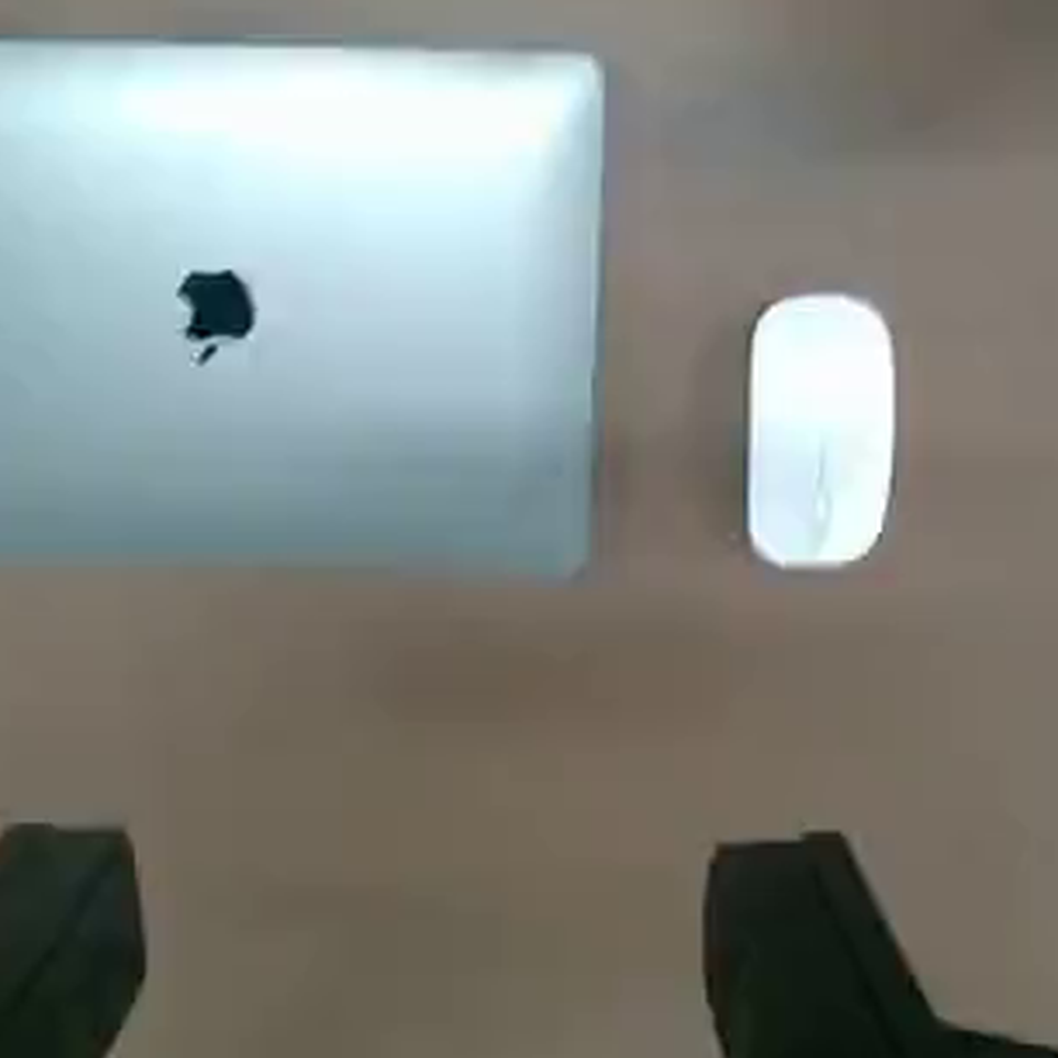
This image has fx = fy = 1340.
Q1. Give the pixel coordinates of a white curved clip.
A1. I can't find the white curved clip in this picture.

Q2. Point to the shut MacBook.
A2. x=223, y=309

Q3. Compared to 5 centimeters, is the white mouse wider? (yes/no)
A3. Yes.

